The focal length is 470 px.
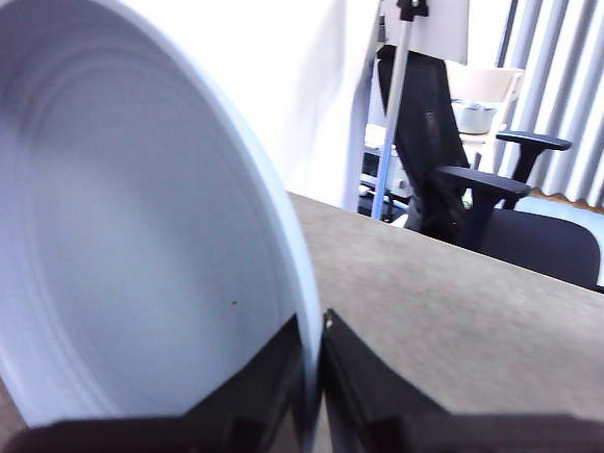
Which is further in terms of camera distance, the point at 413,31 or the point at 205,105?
the point at 413,31

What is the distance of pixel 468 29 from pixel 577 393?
660 millimetres

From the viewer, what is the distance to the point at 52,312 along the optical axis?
0.657 ft

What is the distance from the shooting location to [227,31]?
31.06 inches

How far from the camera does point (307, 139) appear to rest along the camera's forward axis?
1.111 m

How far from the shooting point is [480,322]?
1.829ft

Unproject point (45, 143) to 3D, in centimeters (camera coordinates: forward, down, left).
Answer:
(17.7, -3.1, 9.4)

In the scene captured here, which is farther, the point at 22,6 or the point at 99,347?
the point at 99,347

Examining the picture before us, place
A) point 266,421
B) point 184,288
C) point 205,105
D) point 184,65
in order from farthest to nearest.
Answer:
1. point 184,288
2. point 205,105
3. point 184,65
4. point 266,421

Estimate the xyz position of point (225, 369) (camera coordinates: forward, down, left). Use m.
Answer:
(0.161, 0.048, 0.026)

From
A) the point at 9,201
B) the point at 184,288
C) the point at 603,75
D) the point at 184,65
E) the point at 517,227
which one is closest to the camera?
the point at 184,65

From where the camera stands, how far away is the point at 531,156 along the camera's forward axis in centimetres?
153.8

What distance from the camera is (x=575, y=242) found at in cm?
141.0

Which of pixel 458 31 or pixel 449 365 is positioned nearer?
pixel 449 365

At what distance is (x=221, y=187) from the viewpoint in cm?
14.0

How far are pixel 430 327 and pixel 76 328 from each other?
1.412 ft

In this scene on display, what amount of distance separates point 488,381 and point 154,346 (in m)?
0.401

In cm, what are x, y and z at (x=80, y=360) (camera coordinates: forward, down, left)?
(19.9, 5.6, 9.1)

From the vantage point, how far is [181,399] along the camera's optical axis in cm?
17.3

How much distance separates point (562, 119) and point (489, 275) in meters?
2.426

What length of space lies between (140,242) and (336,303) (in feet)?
1.400

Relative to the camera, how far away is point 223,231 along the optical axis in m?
0.145

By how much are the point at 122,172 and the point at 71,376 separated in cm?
9.5
